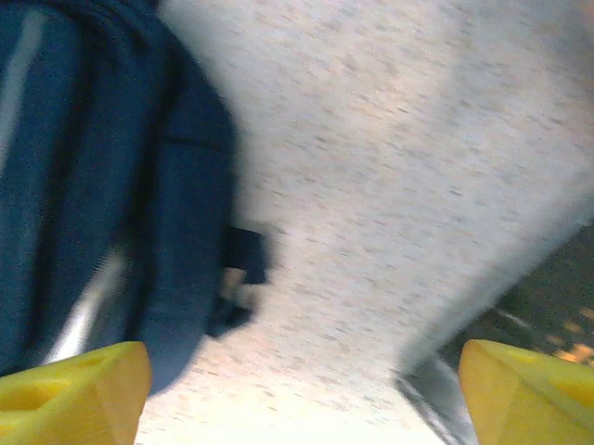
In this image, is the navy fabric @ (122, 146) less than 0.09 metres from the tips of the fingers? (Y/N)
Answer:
N
